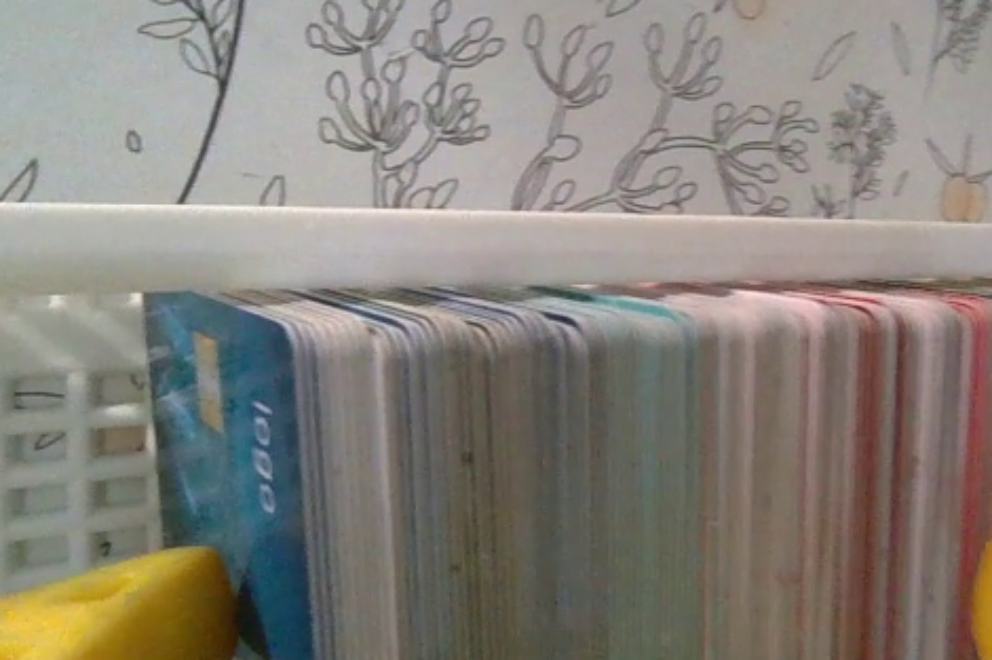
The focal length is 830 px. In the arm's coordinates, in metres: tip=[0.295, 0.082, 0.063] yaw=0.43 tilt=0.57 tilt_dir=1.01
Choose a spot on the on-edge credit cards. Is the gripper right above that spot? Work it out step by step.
On-edge credit cards: at (549, 505)
Going straight down, the gripper lands at: (605, 585)
Offset right in the picture ≈ -0.008 m
Offset up in the picture ≈ 0.013 m
Picture right, in the arm's axes = (cos(yaw), sin(yaw)) = (cos(0.43), sin(0.43)) = (0.909, 0.417)
Picture up, in the arm's axes = (-sin(yaw), cos(yaw)) = (-0.417, 0.909)
Move = offset right × picture right + offset up × picture up = -0.008 × (0.909, 0.417) + 0.013 × (-0.417, 0.909) = (-0.013, 0.008) m
New position = tip + move = (0.295, 0.082) + (-0.013, 0.008) = (0.282, 0.090) m
Length of the move = √((-0.013)² + 0.008²) = 0.015 m
Lined up (within 0.02 m)? 0.015 < 0.02, so yes
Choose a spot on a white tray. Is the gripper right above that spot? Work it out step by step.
White tray: at (549, 247)
Going straight down, the gripper lands at: (605, 585)
Offset right in the picture ≈ 0.000 m
Offset up in the picture ≈ 0.038 m
Picture right, in the arm's axes = (cos(yaw), sin(yaw)) = (cos(0.43), sin(0.43)) = (0.909, 0.417)
Picture up, in the arm's axes = (-sin(yaw), cos(yaw)) = (-0.417, 0.909)
Move = offset right × picture right + offset up × picture up = 0.000 × (0.909, 0.417) + 0.038 × (-0.417, 0.909) = (-0.016, 0.035) m
New position = tip + move = (0.295, 0.082) + (-0.016, 0.035) = (0.279, 0.117) m
Length of the move = √((-0.016)² + 0.035²) = 0.038 m
Lined up (within 0.02 m)? 0.038 ≥ 0.02, so no
